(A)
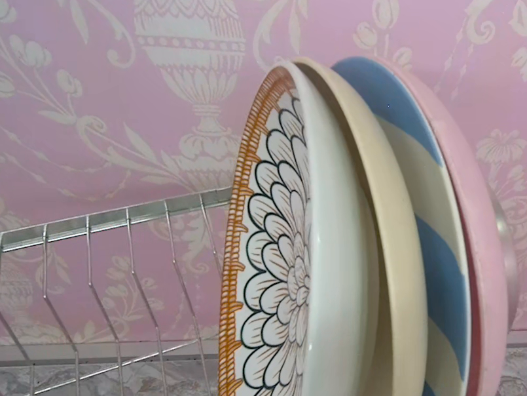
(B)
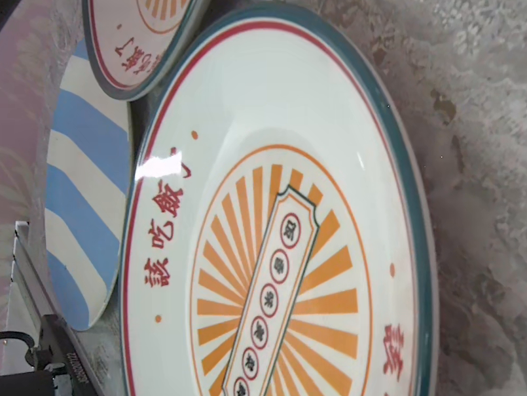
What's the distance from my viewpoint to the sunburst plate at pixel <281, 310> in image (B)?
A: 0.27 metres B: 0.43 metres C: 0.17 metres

C

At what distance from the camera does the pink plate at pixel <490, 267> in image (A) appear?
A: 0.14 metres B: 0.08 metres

A

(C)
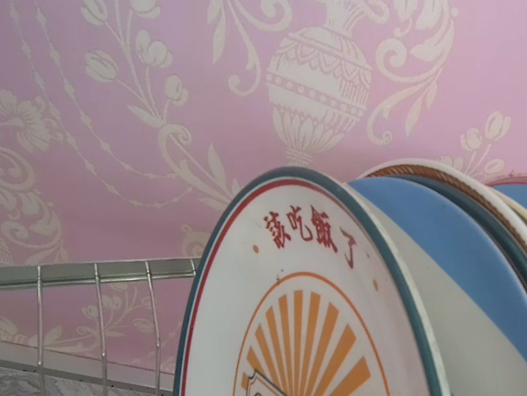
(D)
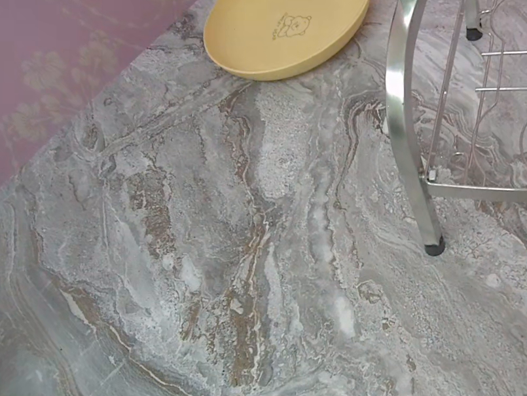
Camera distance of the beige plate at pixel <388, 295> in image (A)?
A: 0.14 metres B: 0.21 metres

A

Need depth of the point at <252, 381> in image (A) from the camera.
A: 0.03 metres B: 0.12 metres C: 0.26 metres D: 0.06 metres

C

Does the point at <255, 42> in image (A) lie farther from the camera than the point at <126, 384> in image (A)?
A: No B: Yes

A

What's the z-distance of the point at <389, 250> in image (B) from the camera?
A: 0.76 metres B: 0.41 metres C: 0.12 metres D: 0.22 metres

C

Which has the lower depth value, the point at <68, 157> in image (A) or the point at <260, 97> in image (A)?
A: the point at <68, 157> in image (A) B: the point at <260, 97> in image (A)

B

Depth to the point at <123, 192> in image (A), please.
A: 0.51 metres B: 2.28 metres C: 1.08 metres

A

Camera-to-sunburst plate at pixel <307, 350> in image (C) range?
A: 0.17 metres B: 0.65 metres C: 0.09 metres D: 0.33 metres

A

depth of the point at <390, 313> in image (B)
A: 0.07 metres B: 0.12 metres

B

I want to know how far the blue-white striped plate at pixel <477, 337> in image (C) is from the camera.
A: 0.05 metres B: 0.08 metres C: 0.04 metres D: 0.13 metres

D

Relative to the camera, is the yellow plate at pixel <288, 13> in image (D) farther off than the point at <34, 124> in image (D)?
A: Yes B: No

B

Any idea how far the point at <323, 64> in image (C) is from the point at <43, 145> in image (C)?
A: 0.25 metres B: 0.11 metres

A

